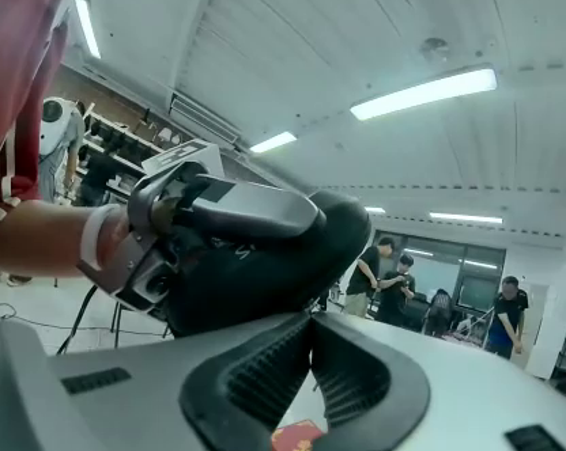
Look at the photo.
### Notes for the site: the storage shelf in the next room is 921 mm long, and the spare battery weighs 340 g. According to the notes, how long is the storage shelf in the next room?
921 mm

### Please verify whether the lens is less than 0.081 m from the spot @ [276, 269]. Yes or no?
No

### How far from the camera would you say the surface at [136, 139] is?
About 2.88 m

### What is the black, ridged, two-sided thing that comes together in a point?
The gripper's fingers

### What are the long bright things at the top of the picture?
Ceiling lights

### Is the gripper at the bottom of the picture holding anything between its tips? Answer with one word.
No

